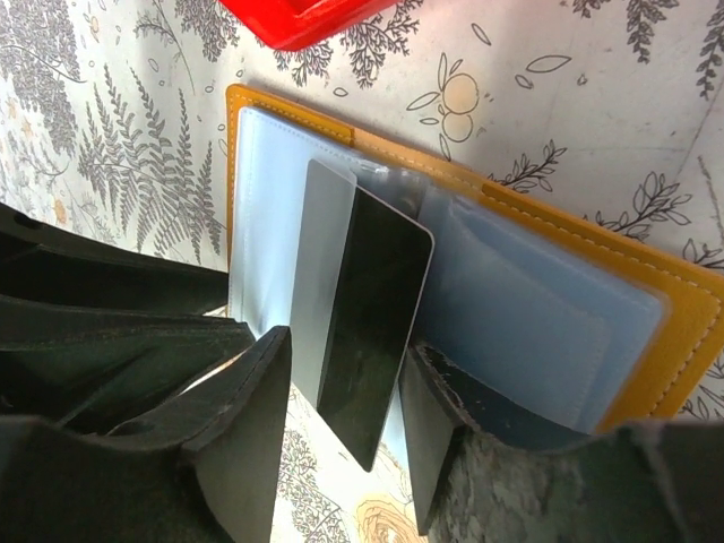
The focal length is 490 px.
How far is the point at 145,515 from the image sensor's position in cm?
5.2

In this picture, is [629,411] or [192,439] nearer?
[192,439]

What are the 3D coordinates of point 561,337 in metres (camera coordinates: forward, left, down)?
(0.112, -0.045, 0.015)

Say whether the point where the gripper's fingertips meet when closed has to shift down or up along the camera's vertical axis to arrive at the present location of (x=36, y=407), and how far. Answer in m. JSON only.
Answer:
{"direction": "down", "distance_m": 0.025}

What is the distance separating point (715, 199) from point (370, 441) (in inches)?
4.50

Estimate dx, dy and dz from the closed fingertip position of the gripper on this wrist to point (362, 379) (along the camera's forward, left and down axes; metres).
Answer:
(0.004, -0.005, 0.014)

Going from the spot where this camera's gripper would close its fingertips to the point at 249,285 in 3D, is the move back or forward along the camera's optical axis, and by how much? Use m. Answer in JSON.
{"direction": "forward", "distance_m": 0.041}

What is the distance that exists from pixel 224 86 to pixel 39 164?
0.830 feet

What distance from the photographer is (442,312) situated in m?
0.135

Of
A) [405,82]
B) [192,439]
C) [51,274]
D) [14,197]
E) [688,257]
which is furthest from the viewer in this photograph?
[14,197]

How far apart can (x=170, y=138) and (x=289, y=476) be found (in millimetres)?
166

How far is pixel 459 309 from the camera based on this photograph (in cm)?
13.0

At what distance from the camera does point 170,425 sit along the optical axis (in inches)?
2.86

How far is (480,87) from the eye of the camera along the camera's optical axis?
4.68 inches

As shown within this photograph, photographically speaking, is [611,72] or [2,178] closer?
[611,72]

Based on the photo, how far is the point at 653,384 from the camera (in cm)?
10.6

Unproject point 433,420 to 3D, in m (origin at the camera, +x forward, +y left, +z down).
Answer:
(0.092, -0.013, 0.028)

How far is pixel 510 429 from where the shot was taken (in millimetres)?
75

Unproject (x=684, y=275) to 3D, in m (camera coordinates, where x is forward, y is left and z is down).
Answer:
(0.098, -0.064, 0.001)

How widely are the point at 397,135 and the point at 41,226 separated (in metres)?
0.133

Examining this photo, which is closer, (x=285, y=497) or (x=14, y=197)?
(x=285, y=497)

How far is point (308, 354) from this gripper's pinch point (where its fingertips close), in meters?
0.027

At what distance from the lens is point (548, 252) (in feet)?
0.361

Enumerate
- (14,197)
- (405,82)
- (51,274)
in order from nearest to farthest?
(405,82), (51,274), (14,197)

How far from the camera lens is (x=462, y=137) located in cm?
12.5

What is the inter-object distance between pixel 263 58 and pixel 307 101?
2.5 cm

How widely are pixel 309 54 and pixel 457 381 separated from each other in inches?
4.31
